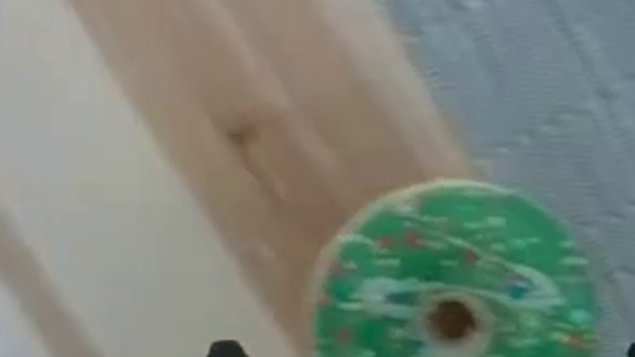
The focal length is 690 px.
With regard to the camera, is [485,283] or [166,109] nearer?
[485,283]

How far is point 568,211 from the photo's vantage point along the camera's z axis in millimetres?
119

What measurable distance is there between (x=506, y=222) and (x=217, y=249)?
0.055 metres

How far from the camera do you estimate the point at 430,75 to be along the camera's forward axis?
0.396ft

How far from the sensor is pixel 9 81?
0.438ft

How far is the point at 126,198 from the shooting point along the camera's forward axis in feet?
0.435

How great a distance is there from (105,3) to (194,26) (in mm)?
17

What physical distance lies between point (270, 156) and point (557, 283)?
0.180 feet

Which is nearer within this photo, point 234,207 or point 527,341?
point 527,341

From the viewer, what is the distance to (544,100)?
118 millimetres

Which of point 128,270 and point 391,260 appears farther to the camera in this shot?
point 128,270

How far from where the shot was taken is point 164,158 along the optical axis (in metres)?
0.131

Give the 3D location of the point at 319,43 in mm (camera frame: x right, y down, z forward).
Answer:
(1, -23, 123)

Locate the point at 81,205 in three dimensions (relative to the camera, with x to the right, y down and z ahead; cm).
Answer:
(-4.4, 0.5, 13.4)

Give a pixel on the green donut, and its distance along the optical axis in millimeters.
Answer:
(455,315), 111 millimeters

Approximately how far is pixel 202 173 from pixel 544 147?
6.2 cm

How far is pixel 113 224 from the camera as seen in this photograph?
0.439 ft

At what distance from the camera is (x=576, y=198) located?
119 millimetres
